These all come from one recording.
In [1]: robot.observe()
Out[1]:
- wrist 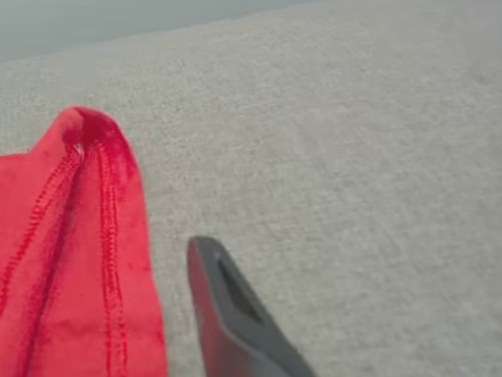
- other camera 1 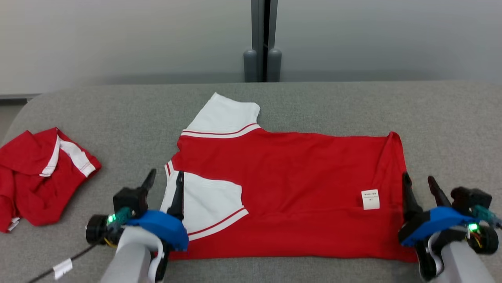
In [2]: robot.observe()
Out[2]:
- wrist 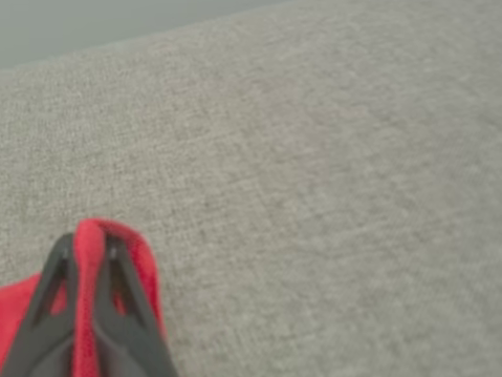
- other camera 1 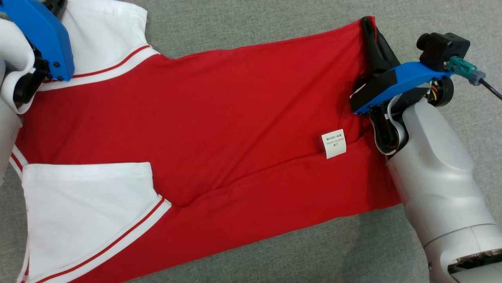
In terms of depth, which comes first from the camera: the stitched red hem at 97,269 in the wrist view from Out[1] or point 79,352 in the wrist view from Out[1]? point 79,352 in the wrist view from Out[1]
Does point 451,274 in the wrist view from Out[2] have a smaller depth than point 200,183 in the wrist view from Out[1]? yes
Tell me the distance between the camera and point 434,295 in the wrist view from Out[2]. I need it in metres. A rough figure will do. approximately 0.11 m
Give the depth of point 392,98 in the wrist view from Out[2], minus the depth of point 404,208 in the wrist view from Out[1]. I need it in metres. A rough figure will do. -0.04 m
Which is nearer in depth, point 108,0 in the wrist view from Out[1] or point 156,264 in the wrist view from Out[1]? point 156,264 in the wrist view from Out[1]
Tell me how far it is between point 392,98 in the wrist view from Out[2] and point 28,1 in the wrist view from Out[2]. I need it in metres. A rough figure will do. approximately 0.38 m
